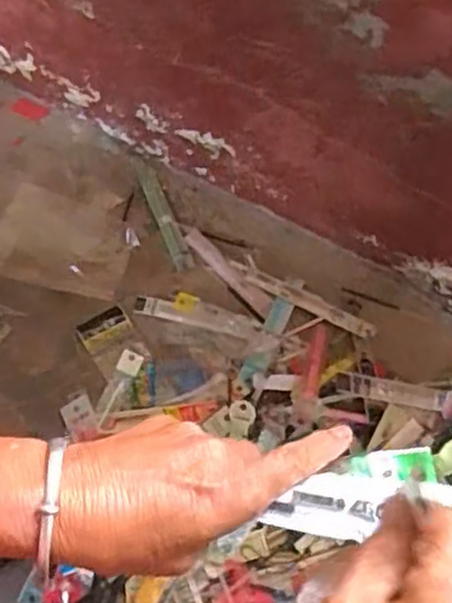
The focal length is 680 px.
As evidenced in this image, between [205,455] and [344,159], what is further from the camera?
[344,159]

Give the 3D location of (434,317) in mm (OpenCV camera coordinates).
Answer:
(275, 19, 941)

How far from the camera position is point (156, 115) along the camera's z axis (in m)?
0.936

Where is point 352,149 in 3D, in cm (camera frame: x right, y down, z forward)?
(14.7, -18.0, 81.4)

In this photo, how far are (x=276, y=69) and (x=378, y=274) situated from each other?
1.059 ft

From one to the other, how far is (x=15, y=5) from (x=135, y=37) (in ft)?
0.667

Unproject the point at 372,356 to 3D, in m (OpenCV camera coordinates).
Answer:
(0.186, 0.068, 0.905)

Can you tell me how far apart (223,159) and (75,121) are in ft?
0.827

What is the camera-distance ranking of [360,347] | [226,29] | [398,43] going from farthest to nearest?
[360,347], [226,29], [398,43]

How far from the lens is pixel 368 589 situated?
268mm

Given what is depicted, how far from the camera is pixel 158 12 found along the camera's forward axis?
80.3 cm

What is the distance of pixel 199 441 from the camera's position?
0.316 meters

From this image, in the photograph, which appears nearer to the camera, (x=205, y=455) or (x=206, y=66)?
(x=205, y=455)

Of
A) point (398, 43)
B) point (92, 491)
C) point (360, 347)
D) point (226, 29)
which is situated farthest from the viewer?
point (360, 347)

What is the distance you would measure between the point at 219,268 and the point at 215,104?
0.218 m

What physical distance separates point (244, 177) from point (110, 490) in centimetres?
70.6

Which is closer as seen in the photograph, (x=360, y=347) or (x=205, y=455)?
(x=205, y=455)

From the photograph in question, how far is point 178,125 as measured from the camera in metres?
0.929

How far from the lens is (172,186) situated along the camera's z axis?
3.300 ft

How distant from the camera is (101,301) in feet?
2.841

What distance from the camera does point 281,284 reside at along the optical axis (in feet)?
3.015

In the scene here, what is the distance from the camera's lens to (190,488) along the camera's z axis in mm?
299

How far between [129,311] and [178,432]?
55.9cm
